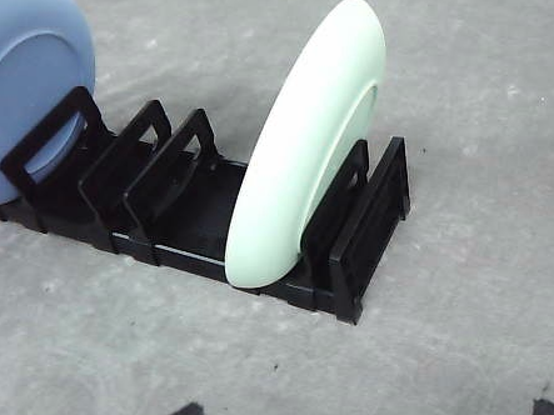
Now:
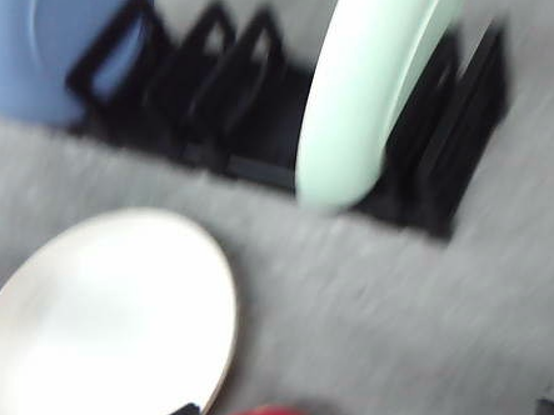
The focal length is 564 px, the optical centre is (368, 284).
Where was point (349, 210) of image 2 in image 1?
[269, 288]
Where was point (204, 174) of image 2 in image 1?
[127, 259]
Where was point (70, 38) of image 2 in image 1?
[9, 129]
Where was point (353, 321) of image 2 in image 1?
[267, 393]
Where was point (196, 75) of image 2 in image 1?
[129, 168]
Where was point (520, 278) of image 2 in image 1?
[416, 352]
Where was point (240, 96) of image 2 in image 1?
[169, 188]
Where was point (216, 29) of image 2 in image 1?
[153, 125]
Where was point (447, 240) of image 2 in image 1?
[354, 320]
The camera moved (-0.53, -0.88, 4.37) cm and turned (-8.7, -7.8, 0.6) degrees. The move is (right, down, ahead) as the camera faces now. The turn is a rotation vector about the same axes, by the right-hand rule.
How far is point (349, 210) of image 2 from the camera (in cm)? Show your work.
Match in image 1: (269, 288)
Lens distortion: small
Corrected for the turn = (269, 288) rotated by (8.7, 7.8, -0.6) degrees = (346, 203)
Disparity in y = 203 - 210 = -7 px, too small to triangulate
Depth: about 39.4 cm
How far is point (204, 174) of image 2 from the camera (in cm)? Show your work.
Match in image 1: (127, 259)
Lens distortion: small
Corrected for the turn = (127, 259) rotated by (8.7, 7.8, -0.6) degrees = (209, 177)
Disparity in x = 209 - 204 = 5 px, too small to triangulate
Depth: about 45.1 cm
